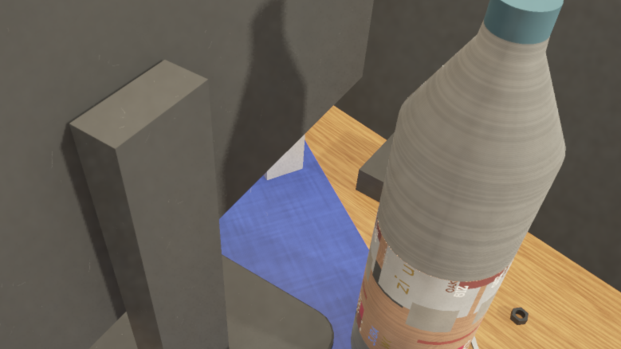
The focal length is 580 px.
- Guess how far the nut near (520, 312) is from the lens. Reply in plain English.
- It's roughly 19.9 inches from the lens.
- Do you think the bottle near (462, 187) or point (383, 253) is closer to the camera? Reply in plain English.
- The closer one is the bottle near (462, 187).
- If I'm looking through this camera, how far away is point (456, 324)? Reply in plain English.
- That's 14.7 inches.
